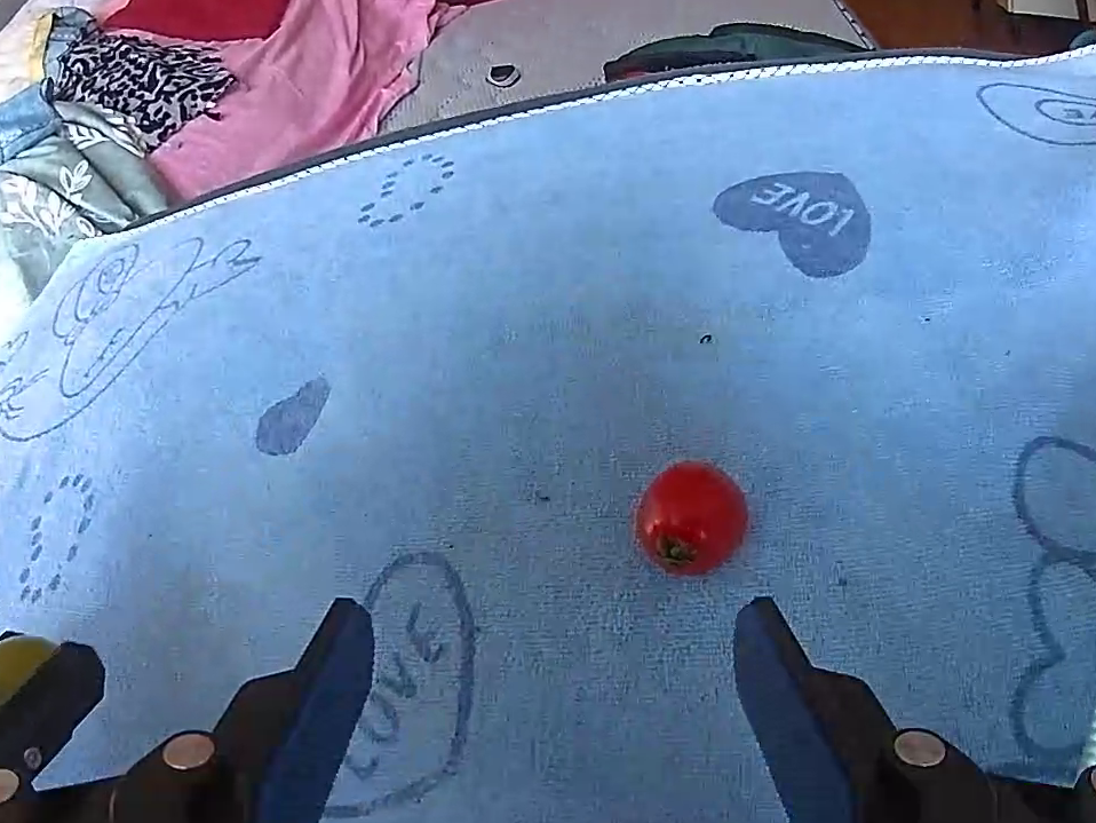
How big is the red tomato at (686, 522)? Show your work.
Physical size: about 2.7 cm
Endpoints: (652, 557), (730, 479)
Apparent size = sqrt((730 - 652)^2 + (557 - 479)^2) = 110 px
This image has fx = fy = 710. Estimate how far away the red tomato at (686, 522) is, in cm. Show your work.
Depth = focal length * physical size / apparent size = 710 * 2.7 / 110 = 17.4 cm
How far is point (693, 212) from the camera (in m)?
0.282
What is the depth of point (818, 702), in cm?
8.4
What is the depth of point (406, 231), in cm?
33.2
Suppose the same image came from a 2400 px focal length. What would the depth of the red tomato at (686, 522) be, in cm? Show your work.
Depth = focal length * physical size / apparent size = 2400 * 2.7 / 110 = 58.9 cm
